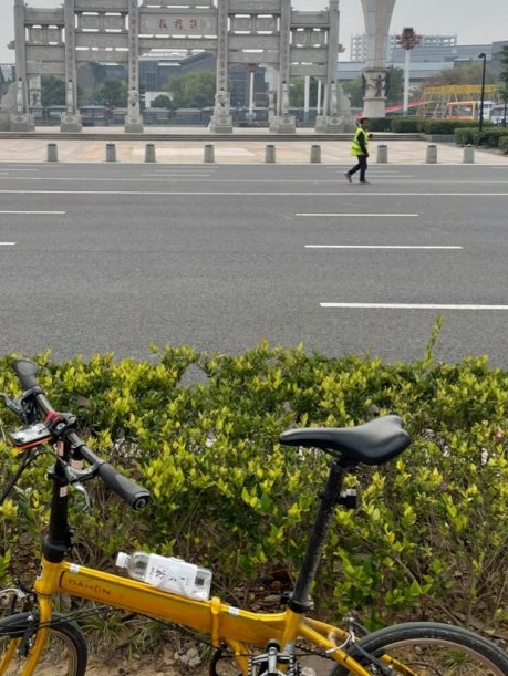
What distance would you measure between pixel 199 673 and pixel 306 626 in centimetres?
71

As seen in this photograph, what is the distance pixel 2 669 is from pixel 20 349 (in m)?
3.99

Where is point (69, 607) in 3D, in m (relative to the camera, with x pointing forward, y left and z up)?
(2.87, 0.65, -0.94)

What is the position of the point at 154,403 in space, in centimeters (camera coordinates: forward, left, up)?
(339, 42, -27)

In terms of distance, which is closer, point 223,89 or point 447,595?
point 447,595

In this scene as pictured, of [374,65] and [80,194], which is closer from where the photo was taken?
[80,194]

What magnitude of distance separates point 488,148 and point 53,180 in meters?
24.9

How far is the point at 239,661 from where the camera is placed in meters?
2.27

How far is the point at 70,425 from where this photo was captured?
77.2 inches

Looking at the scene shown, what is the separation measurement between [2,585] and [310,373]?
1.64 meters

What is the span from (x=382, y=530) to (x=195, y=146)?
38.3 metres

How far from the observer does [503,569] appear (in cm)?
282

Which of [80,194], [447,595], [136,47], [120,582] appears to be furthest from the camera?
[136,47]

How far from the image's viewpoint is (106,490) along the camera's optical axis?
2891mm

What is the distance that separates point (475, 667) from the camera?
95.3 inches

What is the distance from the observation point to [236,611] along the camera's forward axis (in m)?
2.21

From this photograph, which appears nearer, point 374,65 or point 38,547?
point 38,547

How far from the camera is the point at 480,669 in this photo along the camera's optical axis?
241 centimetres

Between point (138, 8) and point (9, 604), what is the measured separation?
52.2 m

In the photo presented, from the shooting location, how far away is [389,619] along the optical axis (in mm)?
2832

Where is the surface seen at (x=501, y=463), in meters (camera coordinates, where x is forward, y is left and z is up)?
(2.93, -0.85, -0.43)

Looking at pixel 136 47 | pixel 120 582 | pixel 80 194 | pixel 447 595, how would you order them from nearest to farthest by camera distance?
pixel 120 582 < pixel 447 595 < pixel 80 194 < pixel 136 47

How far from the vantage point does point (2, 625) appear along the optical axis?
7.16 ft
